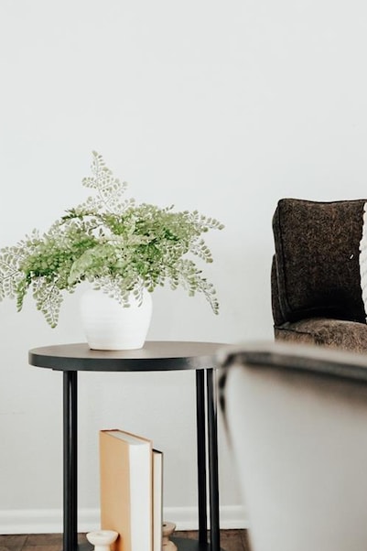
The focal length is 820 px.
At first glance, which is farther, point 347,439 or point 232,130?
point 232,130

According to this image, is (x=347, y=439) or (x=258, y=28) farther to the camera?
(x=258, y=28)

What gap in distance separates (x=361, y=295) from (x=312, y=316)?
13 centimetres

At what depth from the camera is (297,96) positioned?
2.35 metres

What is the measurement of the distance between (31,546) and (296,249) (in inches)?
41.9

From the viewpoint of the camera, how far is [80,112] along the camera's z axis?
2.34 metres

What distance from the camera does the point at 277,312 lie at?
2.06 meters

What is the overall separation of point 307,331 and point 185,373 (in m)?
0.73

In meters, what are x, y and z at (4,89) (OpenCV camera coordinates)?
(-0.51, -0.53, 2.33)

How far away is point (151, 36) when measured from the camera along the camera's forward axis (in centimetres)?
234

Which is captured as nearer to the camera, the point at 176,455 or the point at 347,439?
the point at 347,439

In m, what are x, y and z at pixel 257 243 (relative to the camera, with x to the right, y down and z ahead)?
(0.21, -0.09, 2.35)

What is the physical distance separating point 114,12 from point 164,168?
0.47 metres

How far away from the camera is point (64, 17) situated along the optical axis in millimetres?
2339

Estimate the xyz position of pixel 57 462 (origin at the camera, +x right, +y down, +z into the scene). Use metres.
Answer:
(-0.35, 0.53, 2.35)

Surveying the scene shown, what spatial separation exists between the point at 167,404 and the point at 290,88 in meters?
0.98

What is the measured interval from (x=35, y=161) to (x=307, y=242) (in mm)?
837

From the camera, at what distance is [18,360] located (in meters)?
2.34

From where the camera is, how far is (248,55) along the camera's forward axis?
7.69ft

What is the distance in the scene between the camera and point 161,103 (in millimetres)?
2344

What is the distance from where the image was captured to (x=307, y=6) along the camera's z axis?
235 cm
